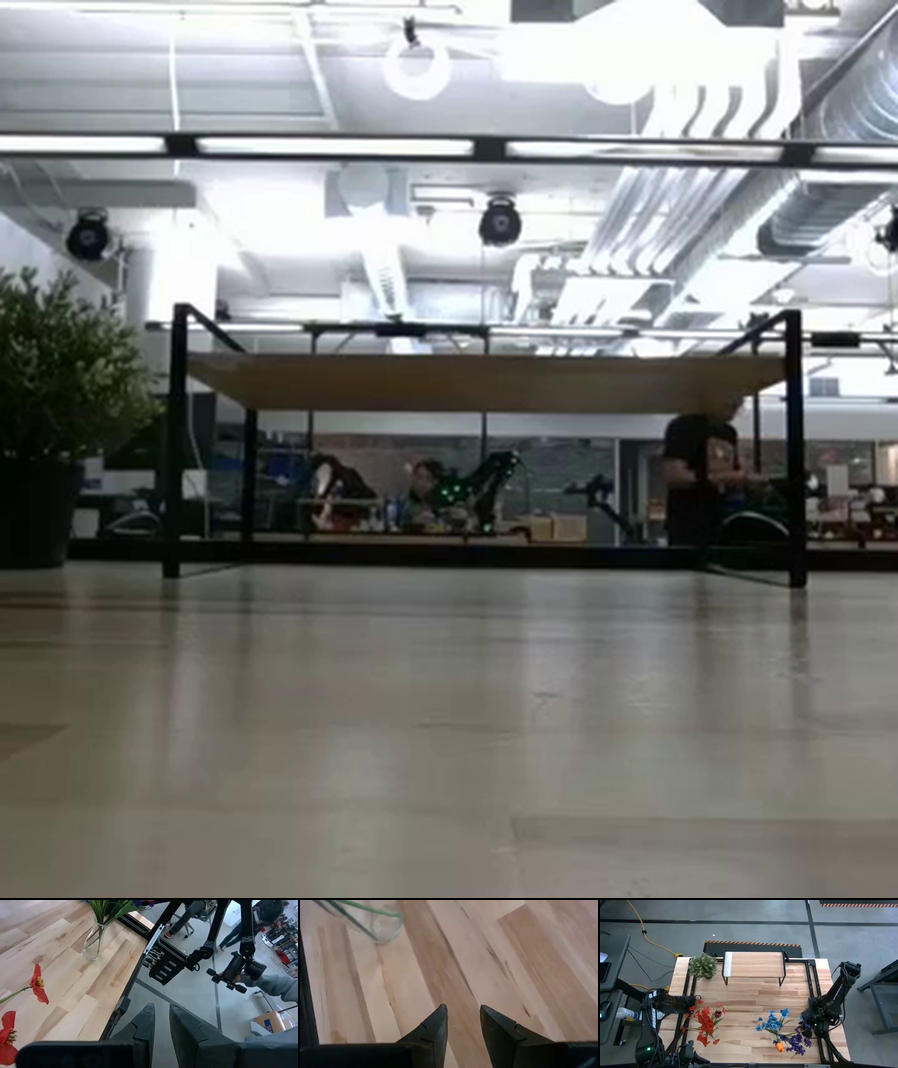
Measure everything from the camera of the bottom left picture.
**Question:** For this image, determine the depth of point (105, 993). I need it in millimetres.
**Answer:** 468 millimetres

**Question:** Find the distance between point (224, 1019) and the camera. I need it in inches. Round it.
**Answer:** 91 inches

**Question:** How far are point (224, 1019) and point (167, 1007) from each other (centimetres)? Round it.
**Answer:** 110 centimetres

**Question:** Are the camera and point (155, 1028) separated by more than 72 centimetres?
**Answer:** yes

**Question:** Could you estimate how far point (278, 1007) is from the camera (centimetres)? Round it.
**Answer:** 348 centimetres

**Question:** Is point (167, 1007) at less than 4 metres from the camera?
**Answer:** yes

